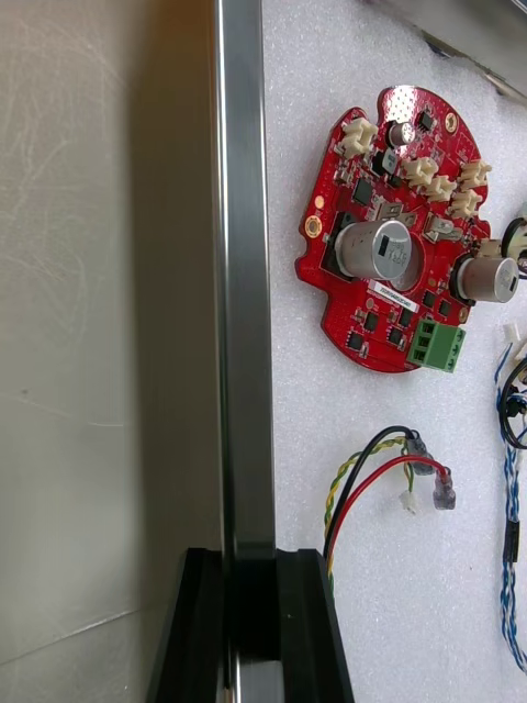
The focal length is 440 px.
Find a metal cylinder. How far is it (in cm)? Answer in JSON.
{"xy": [472, 279], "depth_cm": 18.0}
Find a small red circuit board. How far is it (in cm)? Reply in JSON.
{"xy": [348, 305], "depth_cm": 16.1}
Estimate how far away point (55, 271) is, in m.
0.109
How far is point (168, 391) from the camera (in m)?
0.125
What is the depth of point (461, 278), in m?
0.185
